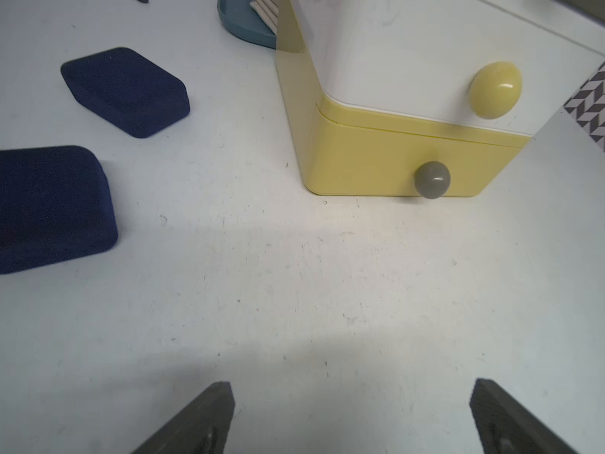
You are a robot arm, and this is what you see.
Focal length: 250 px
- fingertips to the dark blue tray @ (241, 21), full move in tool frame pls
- left by 117 mm, up by 172 mm, forward by 316 mm
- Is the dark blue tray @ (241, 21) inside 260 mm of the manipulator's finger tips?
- no
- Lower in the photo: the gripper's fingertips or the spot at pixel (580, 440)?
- the spot at pixel (580, 440)
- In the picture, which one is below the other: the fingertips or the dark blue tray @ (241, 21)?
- the fingertips
